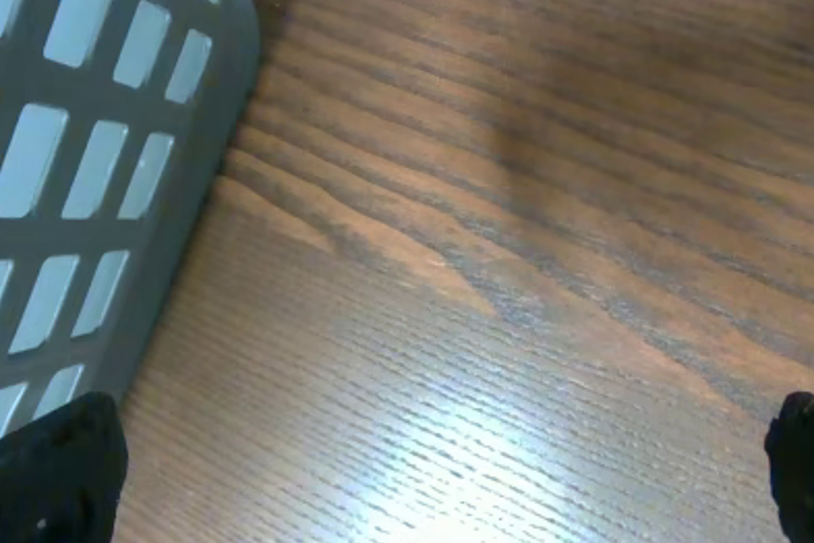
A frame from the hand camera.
**In its own camera frame, must the tool tip rise or drop to point straight at the grey basket located at (17, 46)?**
Up

**What's the lateral misalignment of the grey basket located at (17, 46) relative to the jaws in centimeters?**
Left 7.8 cm

**Would the hand remain short of the grey basket located at (17, 46) following a 4 cm forward move along its axis?**
Yes

